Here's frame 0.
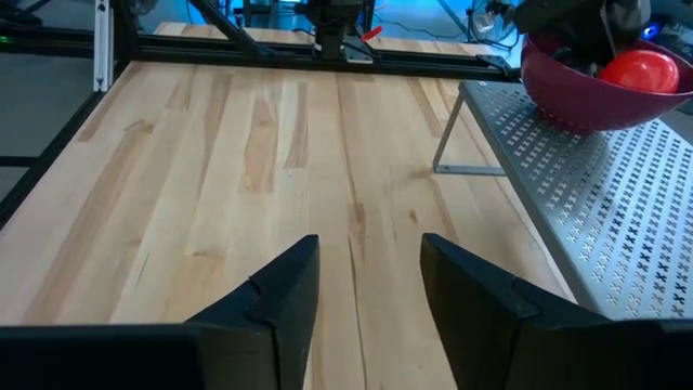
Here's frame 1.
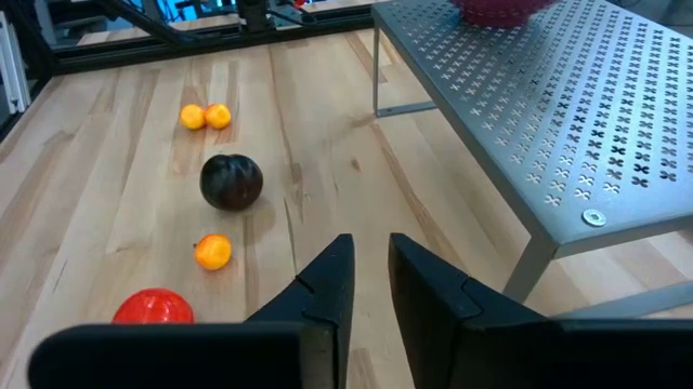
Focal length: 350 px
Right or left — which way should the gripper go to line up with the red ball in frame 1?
left
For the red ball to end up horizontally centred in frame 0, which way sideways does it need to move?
left
